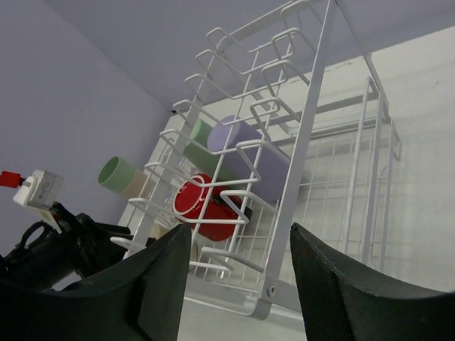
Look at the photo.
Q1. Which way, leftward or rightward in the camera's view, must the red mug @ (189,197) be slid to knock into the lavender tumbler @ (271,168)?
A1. rightward

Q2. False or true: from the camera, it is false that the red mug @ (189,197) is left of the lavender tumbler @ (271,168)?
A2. false

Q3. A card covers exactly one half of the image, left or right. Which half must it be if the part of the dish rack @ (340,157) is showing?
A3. left

